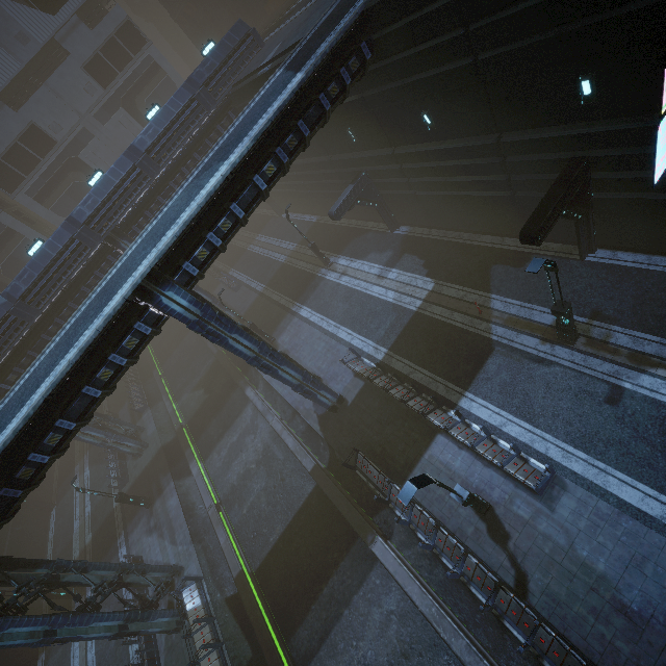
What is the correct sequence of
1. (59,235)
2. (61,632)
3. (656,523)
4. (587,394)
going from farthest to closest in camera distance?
(59,235) > (61,632) > (587,394) > (656,523)

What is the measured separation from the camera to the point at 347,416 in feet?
59.7

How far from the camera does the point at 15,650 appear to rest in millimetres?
22766

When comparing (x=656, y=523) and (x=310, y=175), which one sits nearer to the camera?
(x=656, y=523)

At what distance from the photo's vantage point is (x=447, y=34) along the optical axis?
1127 centimetres

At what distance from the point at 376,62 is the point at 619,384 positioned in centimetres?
1587

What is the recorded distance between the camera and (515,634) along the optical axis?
33.7ft

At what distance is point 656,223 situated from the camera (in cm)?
1245

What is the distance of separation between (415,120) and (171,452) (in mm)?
28550

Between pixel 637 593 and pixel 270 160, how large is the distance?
17.6 m

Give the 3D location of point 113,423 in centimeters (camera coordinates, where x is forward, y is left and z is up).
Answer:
(2897, 1906, -783)

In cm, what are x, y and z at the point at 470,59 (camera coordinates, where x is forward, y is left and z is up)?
(1146, -475, 940)

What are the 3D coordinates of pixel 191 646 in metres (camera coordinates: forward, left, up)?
(16.59, 7.03, -15.63)

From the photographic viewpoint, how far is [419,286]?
65.5 feet

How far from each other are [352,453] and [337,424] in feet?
6.39

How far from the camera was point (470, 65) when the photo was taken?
11555mm

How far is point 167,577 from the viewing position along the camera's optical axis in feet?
63.4

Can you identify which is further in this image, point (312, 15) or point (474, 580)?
point (312, 15)

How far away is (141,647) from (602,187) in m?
31.3

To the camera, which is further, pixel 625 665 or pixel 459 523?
pixel 459 523

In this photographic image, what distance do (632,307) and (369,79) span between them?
14401 millimetres

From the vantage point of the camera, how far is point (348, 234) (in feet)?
90.1

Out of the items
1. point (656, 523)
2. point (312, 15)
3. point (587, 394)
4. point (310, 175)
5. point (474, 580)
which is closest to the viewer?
point (656, 523)
